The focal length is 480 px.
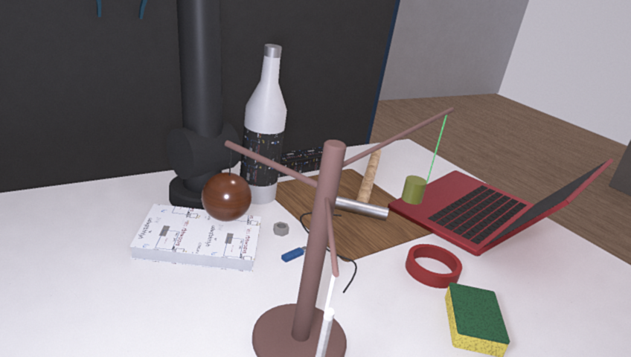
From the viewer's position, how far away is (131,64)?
3.492 feet

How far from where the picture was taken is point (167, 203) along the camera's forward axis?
0.906 metres

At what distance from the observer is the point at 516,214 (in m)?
1.052

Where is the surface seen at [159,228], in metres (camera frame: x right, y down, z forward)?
(-0.255, 0.082, 0.789)

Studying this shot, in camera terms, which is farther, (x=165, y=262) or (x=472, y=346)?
(x=165, y=262)

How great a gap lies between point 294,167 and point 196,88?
13.25 inches

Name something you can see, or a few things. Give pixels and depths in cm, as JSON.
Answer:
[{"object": "hammer", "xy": [364, 194], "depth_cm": 99.8}, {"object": "ball", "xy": [226, 197], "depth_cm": 59.3}, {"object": "nut", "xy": [280, 228], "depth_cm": 86.3}, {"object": "plug", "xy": [293, 254], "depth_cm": 80.5}]

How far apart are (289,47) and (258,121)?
0.468 metres

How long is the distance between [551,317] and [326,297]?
367 millimetres

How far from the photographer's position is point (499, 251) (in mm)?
935

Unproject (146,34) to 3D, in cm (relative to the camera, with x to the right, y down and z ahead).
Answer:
(-36.8, -31.5, 105.4)

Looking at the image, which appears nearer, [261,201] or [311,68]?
[261,201]

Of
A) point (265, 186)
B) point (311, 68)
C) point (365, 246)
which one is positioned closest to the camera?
point (365, 246)

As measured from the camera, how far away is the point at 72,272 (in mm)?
702

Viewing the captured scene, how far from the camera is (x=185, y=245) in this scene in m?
0.761

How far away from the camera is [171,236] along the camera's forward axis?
0.774m

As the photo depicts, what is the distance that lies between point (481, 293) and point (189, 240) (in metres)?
0.469

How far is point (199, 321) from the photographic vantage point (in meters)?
0.654
